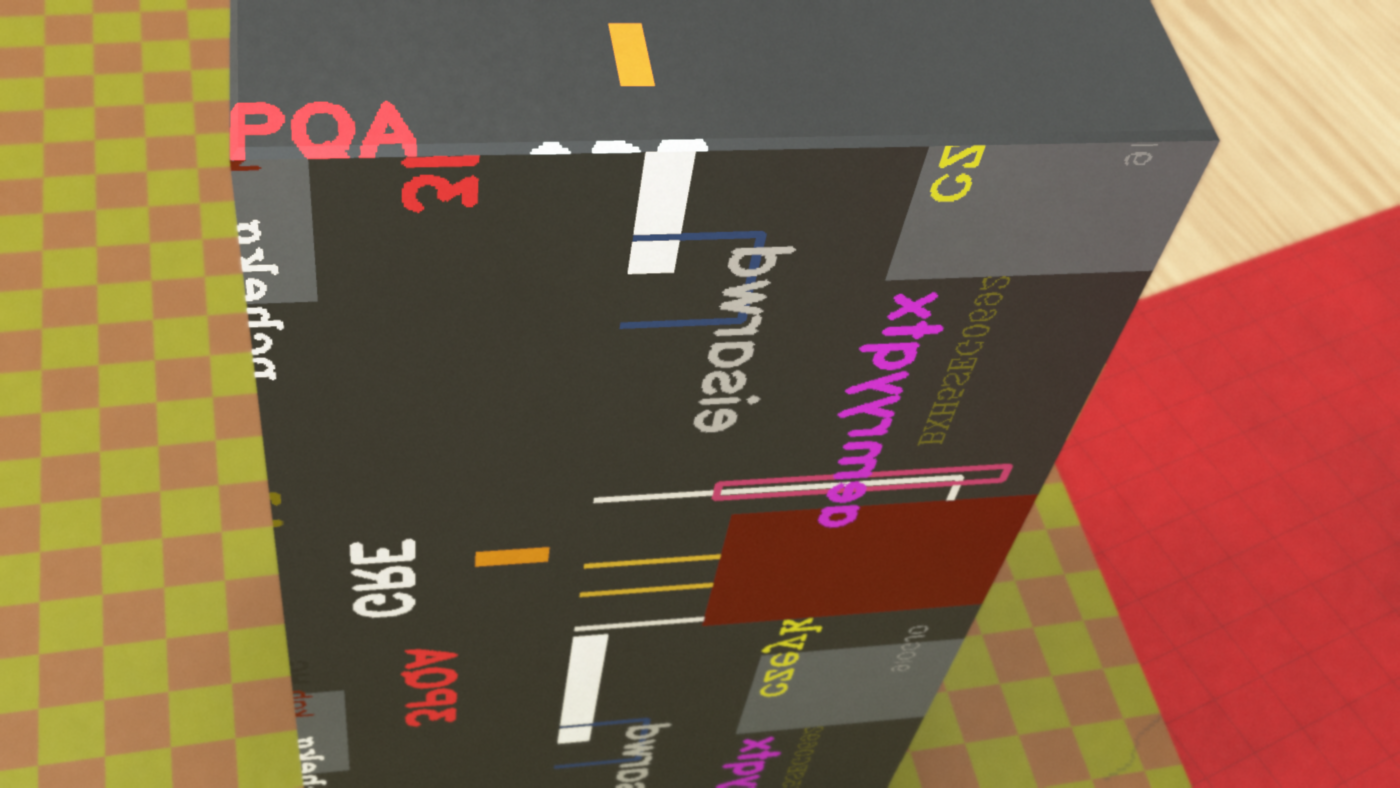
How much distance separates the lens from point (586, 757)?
0.26 m

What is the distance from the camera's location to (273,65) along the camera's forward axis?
158 millimetres

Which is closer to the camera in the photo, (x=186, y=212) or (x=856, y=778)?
(x=856, y=778)

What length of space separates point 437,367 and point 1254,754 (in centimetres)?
20.7

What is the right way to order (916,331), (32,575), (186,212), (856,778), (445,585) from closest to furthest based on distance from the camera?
(916,331) < (445,585) < (856,778) < (32,575) < (186,212)

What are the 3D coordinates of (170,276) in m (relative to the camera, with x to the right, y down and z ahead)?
(-0.112, -0.025, 0.355)

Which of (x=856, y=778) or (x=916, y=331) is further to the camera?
(x=856, y=778)

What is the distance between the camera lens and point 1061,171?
0.558 ft

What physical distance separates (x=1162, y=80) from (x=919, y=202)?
2.9cm

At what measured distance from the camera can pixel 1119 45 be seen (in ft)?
0.58

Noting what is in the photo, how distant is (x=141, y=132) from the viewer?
380 mm

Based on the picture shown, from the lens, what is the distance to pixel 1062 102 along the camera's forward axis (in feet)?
0.56

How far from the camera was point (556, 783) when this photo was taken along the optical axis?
0.27 m

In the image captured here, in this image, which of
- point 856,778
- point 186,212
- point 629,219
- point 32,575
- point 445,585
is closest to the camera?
point 629,219

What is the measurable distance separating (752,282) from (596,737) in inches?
4.10

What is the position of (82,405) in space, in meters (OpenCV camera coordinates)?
(-0.122, 0.002, 0.332)

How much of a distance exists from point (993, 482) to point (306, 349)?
0.09 metres

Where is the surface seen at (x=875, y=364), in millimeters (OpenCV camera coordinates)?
(20, -3, 191)

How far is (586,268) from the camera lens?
0.558ft

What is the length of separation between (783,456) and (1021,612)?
0.472 ft

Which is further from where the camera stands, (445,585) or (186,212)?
(186,212)

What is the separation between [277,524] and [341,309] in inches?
1.54

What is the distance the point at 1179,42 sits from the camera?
158.6 centimetres
